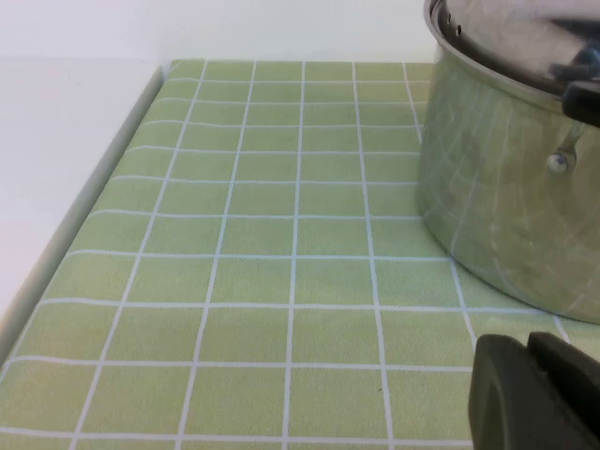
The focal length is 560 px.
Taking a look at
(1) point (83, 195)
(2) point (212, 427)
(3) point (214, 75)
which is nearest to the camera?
(2) point (212, 427)

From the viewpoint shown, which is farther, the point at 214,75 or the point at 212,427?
the point at 214,75

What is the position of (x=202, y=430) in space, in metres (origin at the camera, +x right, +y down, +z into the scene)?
(-0.043, 0.091, 0.260)

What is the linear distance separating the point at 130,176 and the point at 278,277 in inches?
6.21

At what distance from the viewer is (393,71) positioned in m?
0.551

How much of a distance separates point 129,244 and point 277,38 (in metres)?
0.294

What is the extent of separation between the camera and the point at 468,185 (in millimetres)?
310

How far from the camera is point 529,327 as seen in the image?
306mm

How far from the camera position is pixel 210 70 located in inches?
22.11

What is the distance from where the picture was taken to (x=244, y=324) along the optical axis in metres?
0.308

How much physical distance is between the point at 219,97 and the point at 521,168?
0.314 m

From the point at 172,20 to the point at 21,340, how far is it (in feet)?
1.206

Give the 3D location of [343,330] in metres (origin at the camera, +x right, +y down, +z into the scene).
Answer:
(0.025, 0.053, 0.304)

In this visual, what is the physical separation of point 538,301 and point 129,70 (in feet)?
1.437

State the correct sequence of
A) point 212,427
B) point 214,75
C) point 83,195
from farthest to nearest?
point 214,75, point 83,195, point 212,427

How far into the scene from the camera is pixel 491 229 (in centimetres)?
30.7

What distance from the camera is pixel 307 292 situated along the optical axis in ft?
1.069

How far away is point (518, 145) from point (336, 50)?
1.090ft

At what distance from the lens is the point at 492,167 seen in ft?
0.949

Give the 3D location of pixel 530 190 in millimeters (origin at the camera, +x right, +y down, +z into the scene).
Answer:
(114, -20, 277)

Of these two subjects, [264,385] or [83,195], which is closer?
[264,385]

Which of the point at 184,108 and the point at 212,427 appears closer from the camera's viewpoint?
the point at 212,427

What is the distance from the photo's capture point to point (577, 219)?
268 mm
